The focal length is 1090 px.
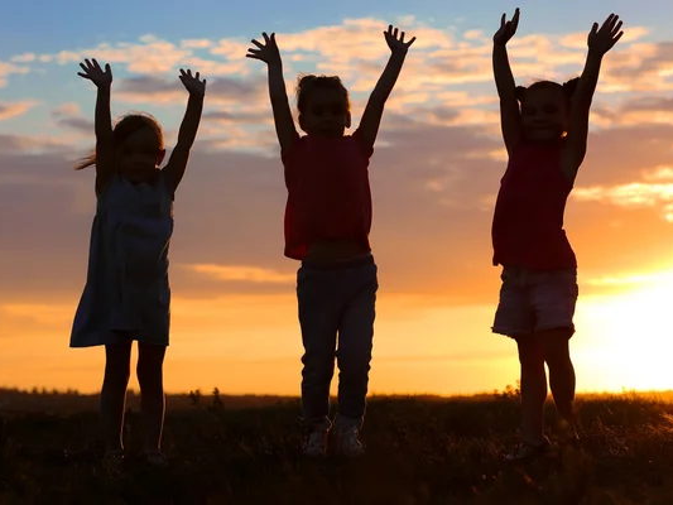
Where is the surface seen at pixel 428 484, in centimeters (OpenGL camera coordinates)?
(55, -138, -650)

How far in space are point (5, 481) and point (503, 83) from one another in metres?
4.77

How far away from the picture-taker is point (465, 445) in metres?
8.40

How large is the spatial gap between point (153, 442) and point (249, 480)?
1622mm

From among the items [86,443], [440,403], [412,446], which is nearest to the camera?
[412,446]

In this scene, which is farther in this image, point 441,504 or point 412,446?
point 412,446

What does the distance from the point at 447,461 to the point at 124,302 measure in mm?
2753

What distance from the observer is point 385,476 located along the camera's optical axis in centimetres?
603

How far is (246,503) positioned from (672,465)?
2993mm

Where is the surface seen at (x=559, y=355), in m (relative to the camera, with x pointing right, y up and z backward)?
(1.65, -0.76, -8.08)

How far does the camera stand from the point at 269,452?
313 inches

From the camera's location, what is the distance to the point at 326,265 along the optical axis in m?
8.50

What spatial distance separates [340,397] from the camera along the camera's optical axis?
8.63 meters

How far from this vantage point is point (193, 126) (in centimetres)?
882

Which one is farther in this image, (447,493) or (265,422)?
(265,422)

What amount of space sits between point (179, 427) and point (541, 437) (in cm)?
562

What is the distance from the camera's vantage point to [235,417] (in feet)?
42.1

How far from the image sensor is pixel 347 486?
608 cm

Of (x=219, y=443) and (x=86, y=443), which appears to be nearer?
(x=219, y=443)

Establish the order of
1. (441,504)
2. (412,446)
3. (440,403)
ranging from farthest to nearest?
1. (440,403)
2. (412,446)
3. (441,504)

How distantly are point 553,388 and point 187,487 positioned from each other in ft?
9.82

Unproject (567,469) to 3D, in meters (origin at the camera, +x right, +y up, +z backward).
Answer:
(1.10, -1.03, -5.21)

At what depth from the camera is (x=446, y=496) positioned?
6230 mm
